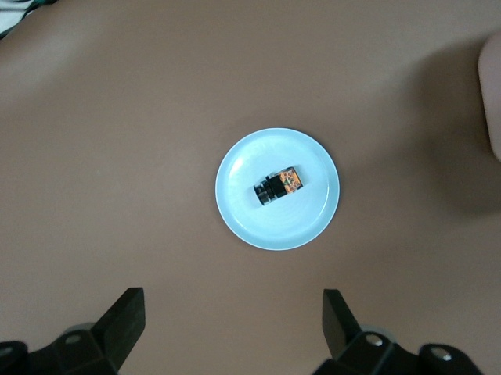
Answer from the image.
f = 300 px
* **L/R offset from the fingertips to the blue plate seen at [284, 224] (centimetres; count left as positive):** -6
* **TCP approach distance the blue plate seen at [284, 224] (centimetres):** 31
